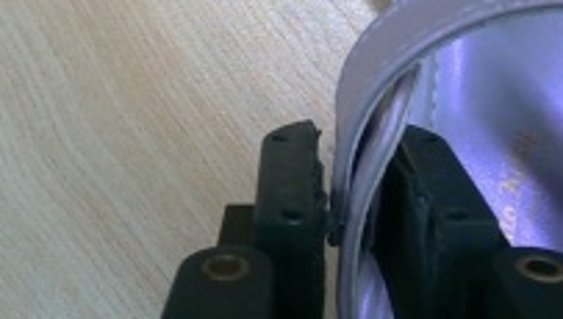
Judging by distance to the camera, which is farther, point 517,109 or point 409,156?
point 517,109

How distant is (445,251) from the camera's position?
0.244 feet

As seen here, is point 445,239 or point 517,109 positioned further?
point 517,109

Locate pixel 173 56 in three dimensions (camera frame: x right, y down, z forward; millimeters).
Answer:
(-25, -24, 138)

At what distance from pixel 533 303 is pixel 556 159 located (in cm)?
6.3

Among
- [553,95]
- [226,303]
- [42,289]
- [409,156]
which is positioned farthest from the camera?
[42,289]

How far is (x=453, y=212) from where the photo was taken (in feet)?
0.251

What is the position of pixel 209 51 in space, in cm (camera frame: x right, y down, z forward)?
(-1.6, -2.5, 13.8)

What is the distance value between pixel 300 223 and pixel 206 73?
0.230ft

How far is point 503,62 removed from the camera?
0.385ft

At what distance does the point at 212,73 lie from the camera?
138 millimetres

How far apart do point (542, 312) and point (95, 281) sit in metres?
0.102

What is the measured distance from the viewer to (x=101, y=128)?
0.456 ft

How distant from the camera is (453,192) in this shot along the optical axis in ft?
0.264

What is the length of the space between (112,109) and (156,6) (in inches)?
1.02

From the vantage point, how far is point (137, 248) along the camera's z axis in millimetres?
137

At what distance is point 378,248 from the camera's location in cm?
9.8

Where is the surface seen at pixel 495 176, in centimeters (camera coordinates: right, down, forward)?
(4.4, 0.3, 12.3)

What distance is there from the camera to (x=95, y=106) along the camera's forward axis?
13.9cm

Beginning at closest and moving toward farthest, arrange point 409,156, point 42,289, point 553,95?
1. point 409,156
2. point 553,95
3. point 42,289

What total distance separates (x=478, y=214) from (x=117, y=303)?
0.296 ft

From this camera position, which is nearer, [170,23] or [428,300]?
[428,300]

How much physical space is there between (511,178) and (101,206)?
89 millimetres
